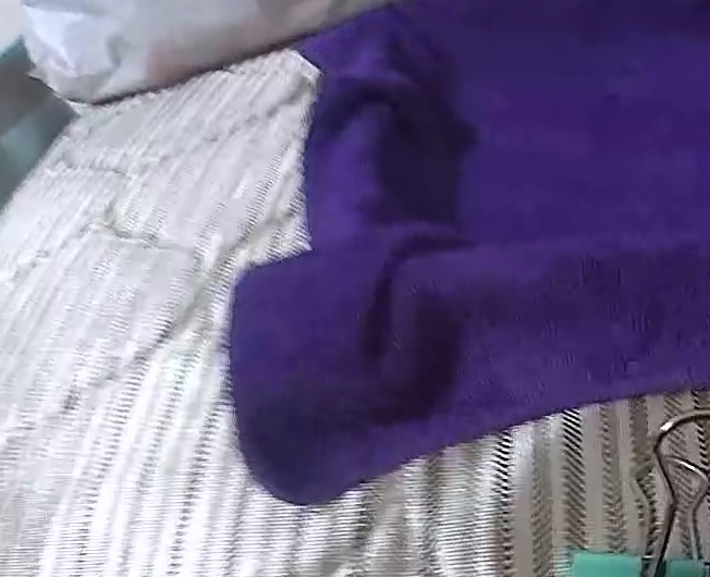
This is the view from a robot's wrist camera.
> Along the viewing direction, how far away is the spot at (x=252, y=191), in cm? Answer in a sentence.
The spot at (x=252, y=191) appears at a camera distance of 26.5 cm.
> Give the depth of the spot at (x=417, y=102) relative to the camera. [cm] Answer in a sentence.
The spot at (x=417, y=102) is at a depth of 22.2 cm.
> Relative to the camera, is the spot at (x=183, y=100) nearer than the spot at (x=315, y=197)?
No.
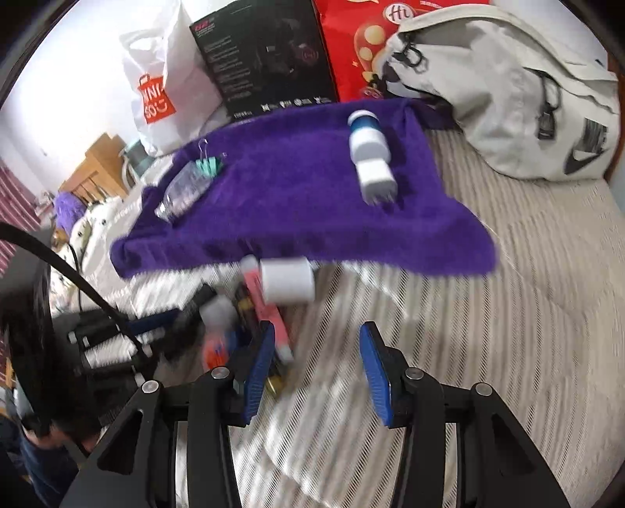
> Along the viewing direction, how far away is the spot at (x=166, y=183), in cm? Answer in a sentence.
The spot at (x=166, y=183) appears at a camera distance of 26.7 cm.
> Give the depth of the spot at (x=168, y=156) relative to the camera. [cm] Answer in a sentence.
The spot at (x=168, y=156) is at a depth of 41.2 cm.
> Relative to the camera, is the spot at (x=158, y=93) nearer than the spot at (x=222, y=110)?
Yes.
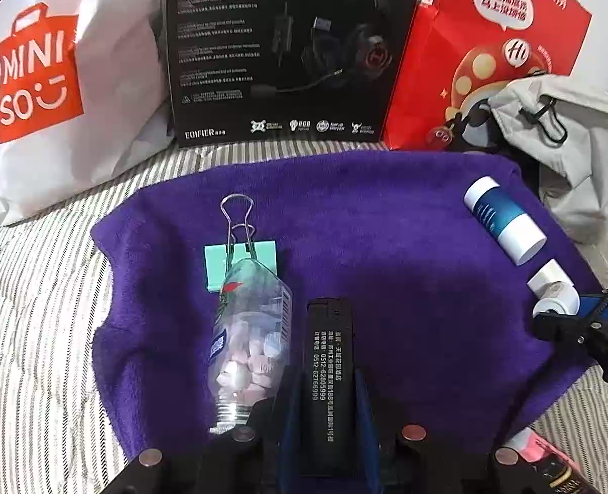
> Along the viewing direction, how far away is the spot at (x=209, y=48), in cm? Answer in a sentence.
The spot at (x=209, y=48) appears at a camera distance of 21.4 cm.
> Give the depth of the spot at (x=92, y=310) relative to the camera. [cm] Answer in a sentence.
The spot at (x=92, y=310) is at a depth of 16.6 cm.
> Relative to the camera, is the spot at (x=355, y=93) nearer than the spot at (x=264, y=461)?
No.
